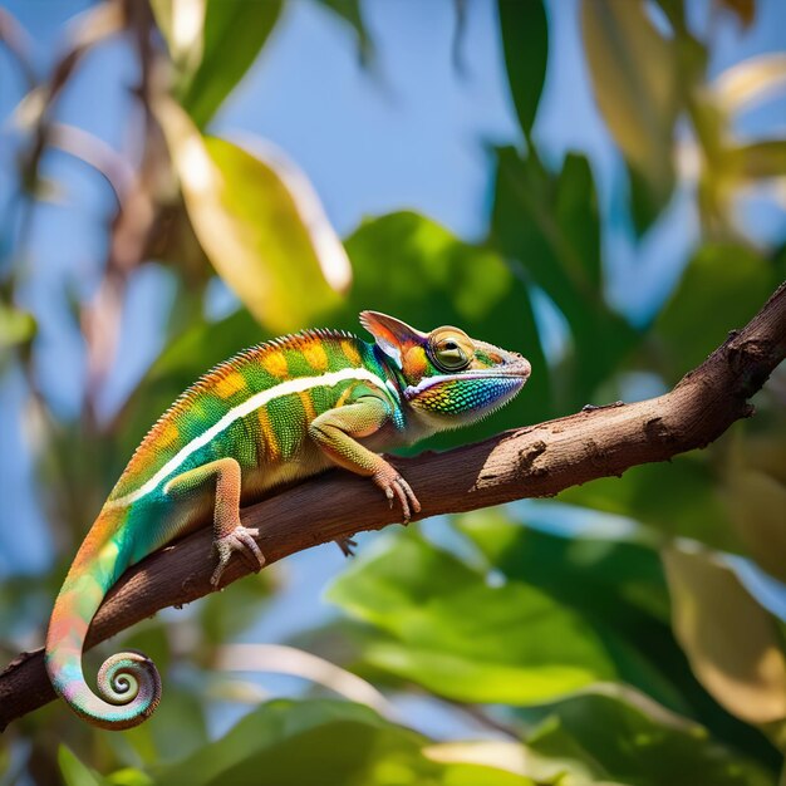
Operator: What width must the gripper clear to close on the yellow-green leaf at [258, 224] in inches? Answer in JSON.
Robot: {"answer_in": 2.2}
